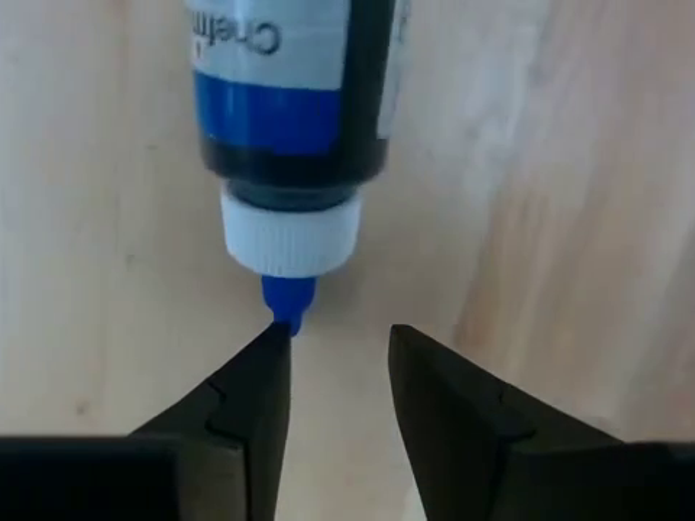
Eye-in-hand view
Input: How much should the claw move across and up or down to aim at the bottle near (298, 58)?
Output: 0.4 inches to the left, then 2.3 inches up
